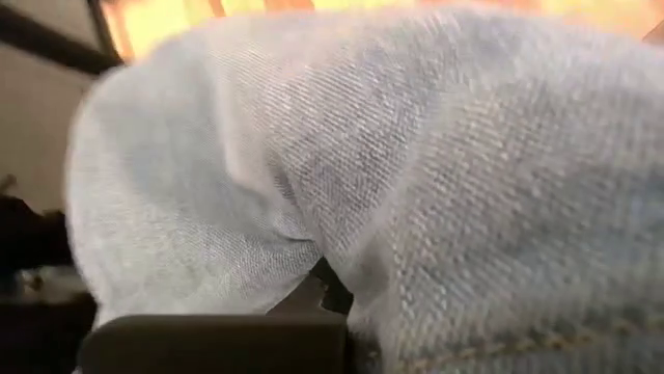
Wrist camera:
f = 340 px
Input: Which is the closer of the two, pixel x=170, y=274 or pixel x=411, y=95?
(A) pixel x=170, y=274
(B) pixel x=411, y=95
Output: (B) pixel x=411, y=95
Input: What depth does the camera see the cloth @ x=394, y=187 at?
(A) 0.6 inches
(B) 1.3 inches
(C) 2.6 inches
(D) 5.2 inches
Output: (C) 2.6 inches
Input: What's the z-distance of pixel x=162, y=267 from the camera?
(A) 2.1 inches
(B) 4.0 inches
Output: (B) 4.0 inches
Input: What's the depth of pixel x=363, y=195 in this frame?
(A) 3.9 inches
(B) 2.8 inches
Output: (B) 2.8 inches
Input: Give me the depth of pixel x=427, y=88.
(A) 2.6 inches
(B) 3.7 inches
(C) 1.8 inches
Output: (A) 2.6 inches
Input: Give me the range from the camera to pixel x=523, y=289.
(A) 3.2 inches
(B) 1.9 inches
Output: (B) 1.9 inches
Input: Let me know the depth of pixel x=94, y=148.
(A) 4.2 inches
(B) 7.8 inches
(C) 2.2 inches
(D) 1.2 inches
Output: (A) 4.2 inches
